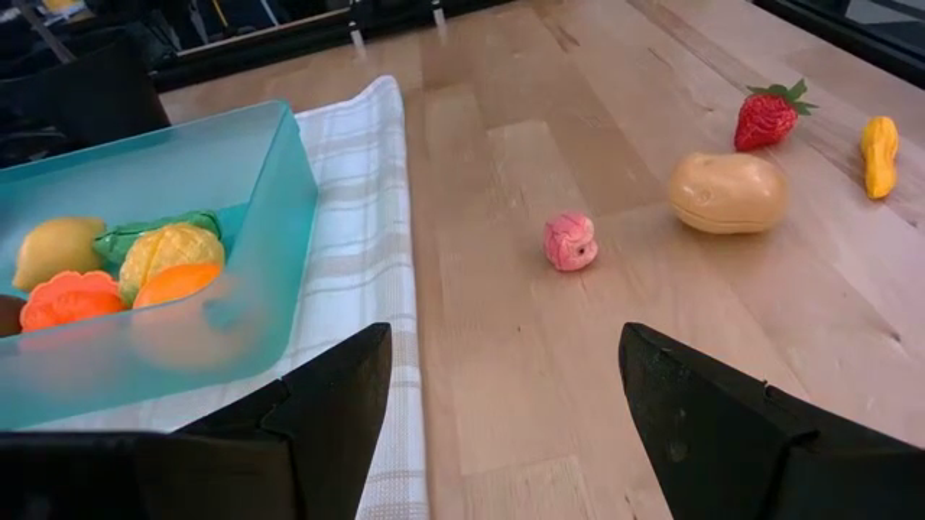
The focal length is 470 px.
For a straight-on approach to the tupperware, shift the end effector nineteen centimetres to the left and one centimetre up.
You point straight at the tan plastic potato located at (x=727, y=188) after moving twelve centimetres to the right and one centimetre up.
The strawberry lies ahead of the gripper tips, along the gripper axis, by nineteen centimetres.
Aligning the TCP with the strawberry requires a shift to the right.
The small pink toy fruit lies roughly fourteen centimetres from the fingertips.
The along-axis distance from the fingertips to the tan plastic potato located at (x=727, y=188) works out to thirteen centimetres.
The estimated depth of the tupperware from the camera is thirty-four centimetres.
